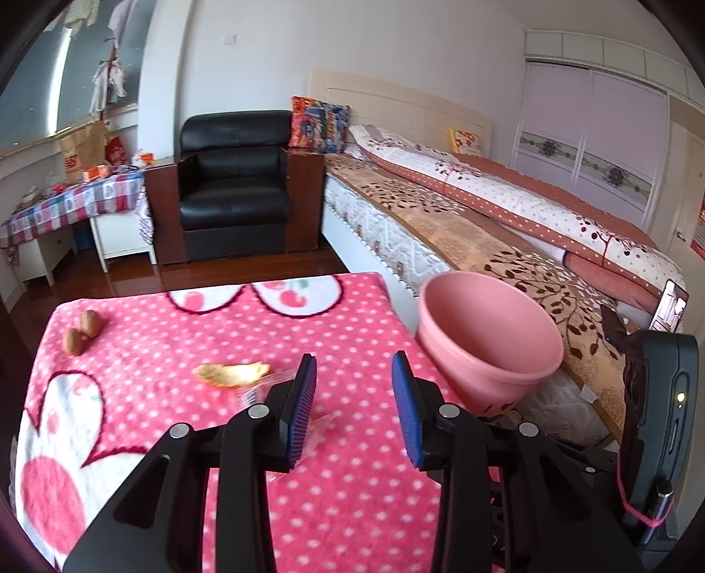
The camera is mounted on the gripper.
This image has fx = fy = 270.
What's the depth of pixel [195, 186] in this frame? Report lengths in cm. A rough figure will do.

124

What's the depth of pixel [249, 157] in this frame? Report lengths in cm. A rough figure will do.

142

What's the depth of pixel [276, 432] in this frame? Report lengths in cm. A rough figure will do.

7

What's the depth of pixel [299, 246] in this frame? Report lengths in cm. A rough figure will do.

144

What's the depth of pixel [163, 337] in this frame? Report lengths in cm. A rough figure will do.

26

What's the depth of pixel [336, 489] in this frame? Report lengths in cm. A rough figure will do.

17

